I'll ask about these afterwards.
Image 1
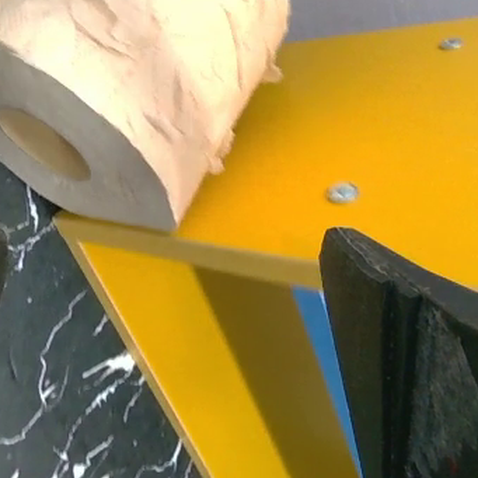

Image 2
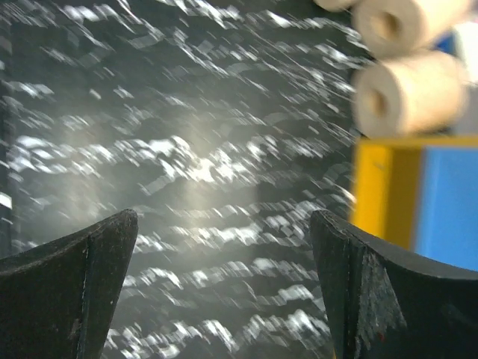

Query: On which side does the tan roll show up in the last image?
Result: right
